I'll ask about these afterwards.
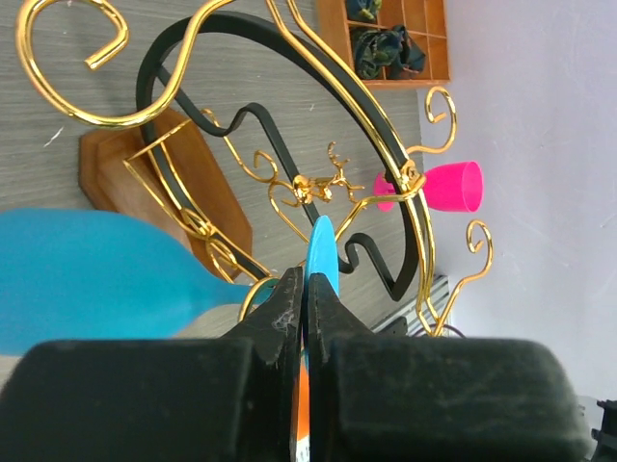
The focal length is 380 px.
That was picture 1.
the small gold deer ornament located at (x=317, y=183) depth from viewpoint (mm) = 256
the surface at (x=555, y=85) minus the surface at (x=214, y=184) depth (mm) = 239
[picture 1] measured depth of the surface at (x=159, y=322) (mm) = 167
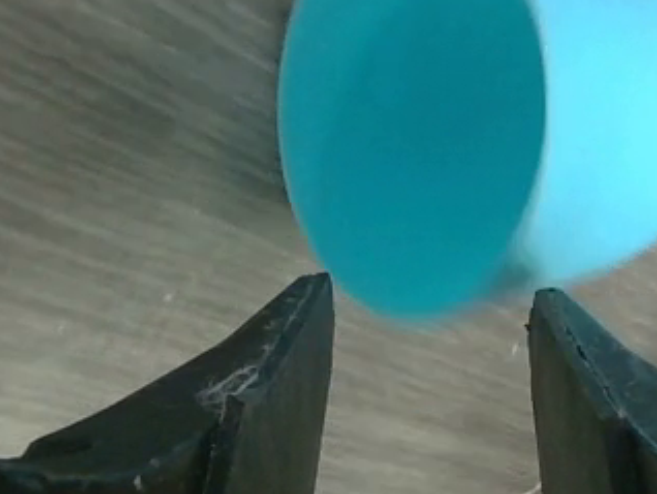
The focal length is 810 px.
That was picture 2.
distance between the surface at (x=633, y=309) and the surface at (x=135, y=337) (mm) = 182
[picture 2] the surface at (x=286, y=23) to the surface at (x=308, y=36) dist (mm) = 13
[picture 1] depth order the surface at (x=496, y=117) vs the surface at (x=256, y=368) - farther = surface at (x=496, y=117)
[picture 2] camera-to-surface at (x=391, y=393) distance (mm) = 228
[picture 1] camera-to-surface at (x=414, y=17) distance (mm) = 700
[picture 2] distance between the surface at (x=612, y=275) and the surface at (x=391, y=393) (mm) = 97
